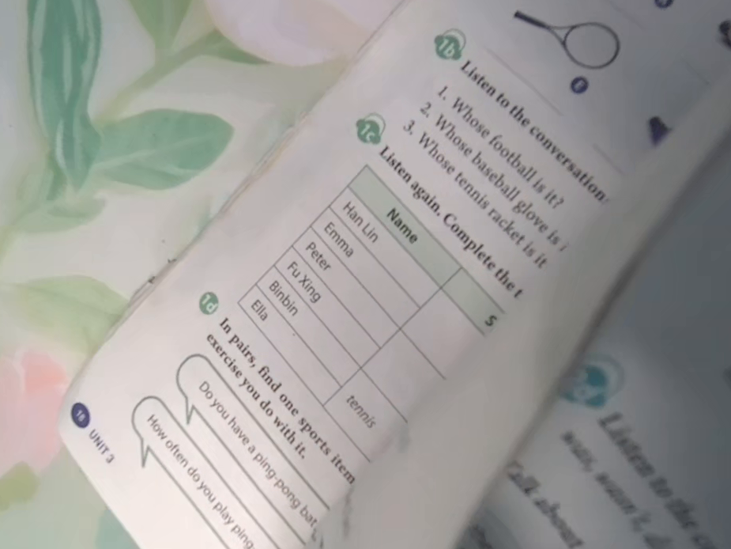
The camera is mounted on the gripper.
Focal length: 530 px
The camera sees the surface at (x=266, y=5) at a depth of 16 centimetres.
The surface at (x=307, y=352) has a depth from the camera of 16 centimetres.
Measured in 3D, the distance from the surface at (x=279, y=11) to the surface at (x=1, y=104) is 9 centimetres.
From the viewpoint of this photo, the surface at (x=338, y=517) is 15 centimetres away.
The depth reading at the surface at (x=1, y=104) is 16 centimetres.
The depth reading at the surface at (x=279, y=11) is 16 centimetres.
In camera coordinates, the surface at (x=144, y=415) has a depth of 16 centimetres.
